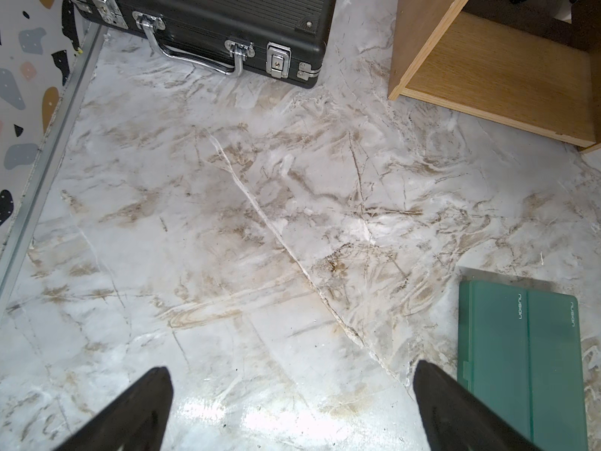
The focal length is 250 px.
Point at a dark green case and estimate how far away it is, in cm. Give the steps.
Position in the image: (519, 331)
Edge pixels: (458, 365), (581, 365)
Size in pixels = 581 - 458 = 123 px
Actual size ≈ 14.4 cm
Distance = focal length · actual size / size in pixels = 250 · 14.4 / 123 = 29.3 cm
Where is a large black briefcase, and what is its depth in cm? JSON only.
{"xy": [261, 36], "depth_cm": 27.4}
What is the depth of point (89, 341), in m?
0.256
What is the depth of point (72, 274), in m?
0.265
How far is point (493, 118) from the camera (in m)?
0.350
